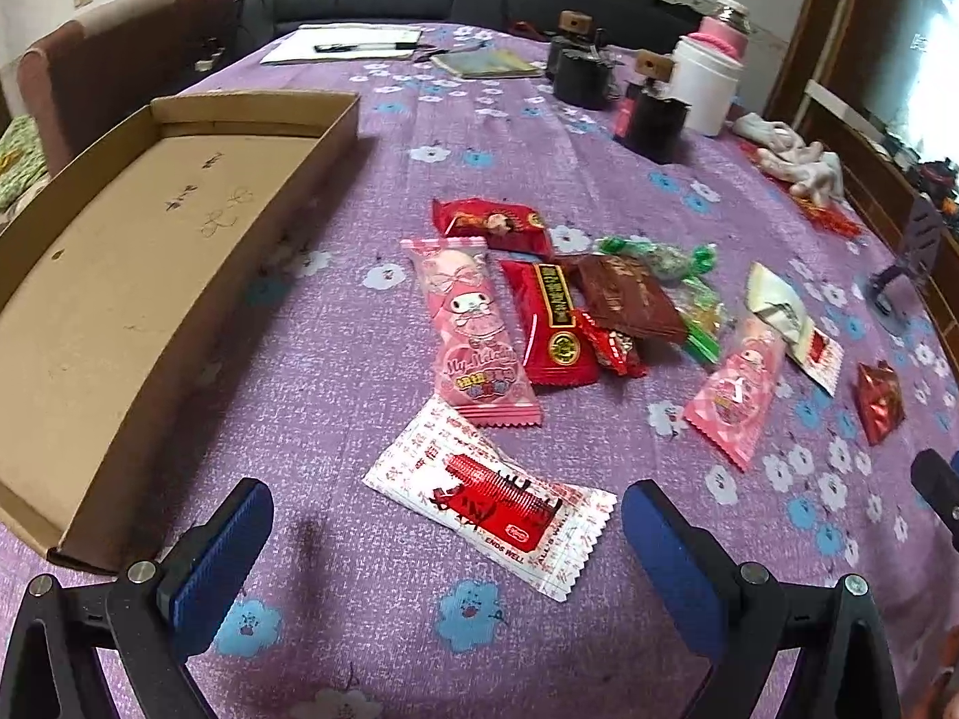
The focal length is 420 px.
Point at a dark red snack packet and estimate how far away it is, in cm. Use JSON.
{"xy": [509, 227], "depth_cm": 19.7}
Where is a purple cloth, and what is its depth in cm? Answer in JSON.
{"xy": [371, 645], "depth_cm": 10.4}
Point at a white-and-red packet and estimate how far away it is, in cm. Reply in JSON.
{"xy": [539, 527], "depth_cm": 12.2}
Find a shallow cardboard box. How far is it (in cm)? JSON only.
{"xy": [108, 255], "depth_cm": 18.4}
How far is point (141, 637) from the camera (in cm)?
4.5
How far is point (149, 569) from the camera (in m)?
0.061
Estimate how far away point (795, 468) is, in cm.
14.9
